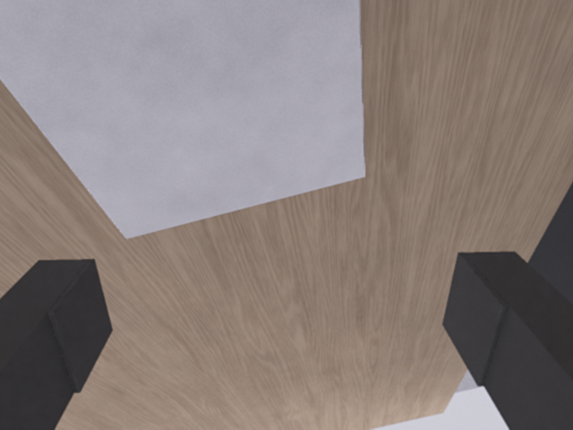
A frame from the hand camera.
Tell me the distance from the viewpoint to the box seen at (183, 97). 14.8 centimetres
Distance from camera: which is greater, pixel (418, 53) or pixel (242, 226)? Pixel (242, 226)
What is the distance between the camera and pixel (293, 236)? 25.8 centimetres
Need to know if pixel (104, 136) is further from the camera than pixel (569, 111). No
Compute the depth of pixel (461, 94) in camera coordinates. 20.1 centimetres
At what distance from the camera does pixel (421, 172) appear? 23.7 centimetres
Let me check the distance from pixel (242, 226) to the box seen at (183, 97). 10.8 centimetres
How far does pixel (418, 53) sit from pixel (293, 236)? 13.0 centimetres
